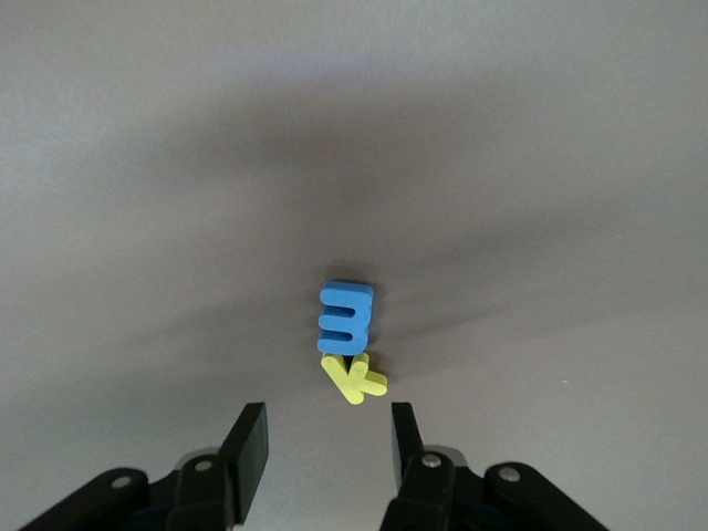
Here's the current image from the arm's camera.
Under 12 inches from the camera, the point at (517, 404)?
Yep
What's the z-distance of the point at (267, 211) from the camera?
7.5 inches
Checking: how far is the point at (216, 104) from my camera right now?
6.8 inches
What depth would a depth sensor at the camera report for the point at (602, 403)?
8.8 inches
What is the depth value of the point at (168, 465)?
10.6 inches
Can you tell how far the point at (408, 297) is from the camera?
8.1 inches
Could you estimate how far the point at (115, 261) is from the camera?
8.2 inches
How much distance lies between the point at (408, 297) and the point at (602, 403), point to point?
4.8 inches
